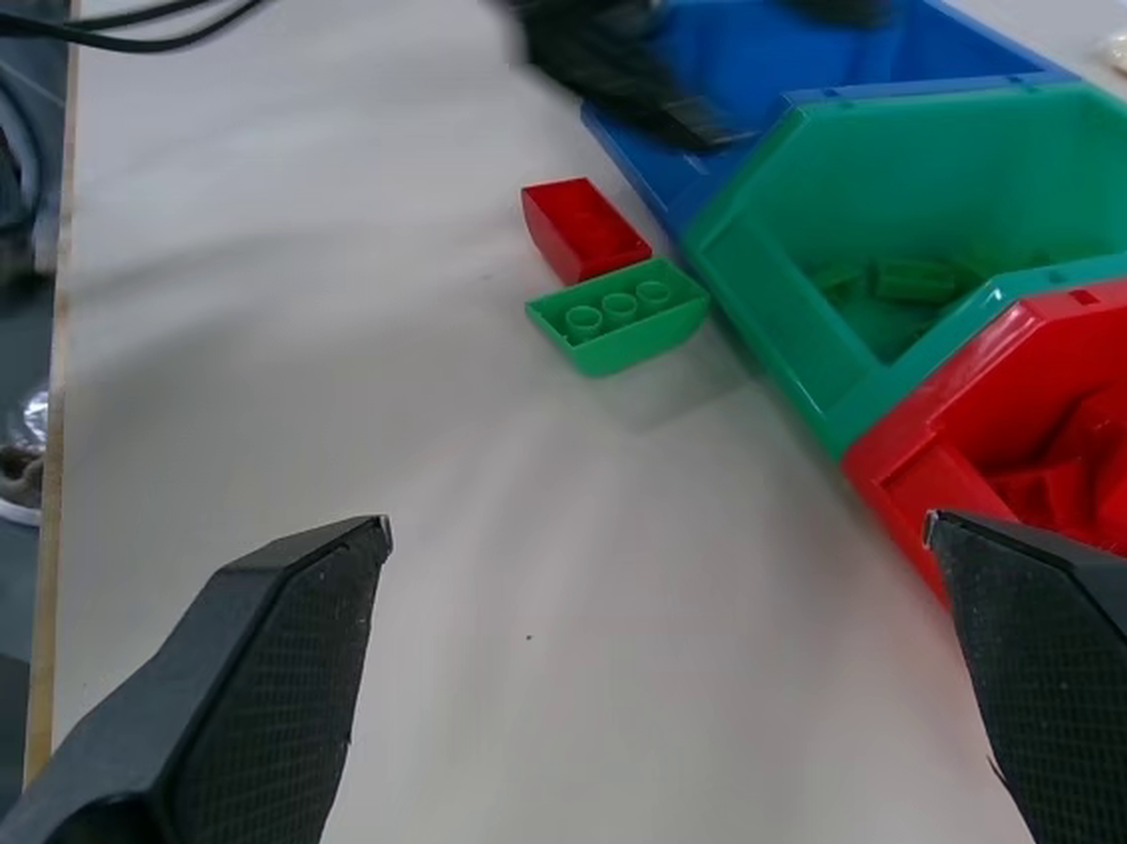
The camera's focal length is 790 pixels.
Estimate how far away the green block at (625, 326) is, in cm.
29.5
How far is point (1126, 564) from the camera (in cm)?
7.6
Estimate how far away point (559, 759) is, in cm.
19.0
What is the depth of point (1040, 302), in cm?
19.7
